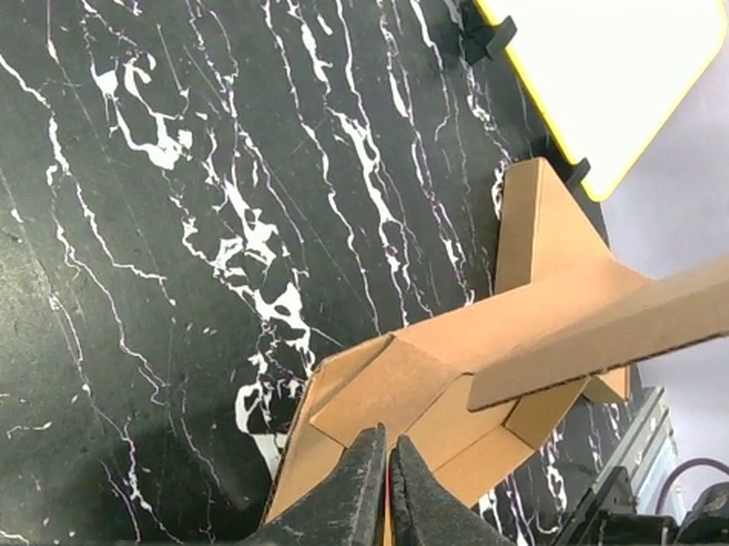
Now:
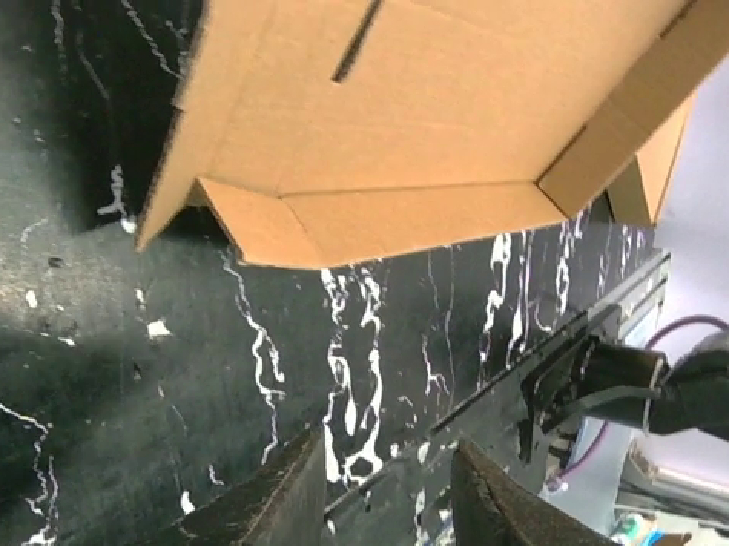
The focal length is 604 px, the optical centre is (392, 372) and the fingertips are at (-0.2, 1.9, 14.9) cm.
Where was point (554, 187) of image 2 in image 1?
[519, 426]
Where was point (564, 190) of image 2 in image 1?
[528, 427]
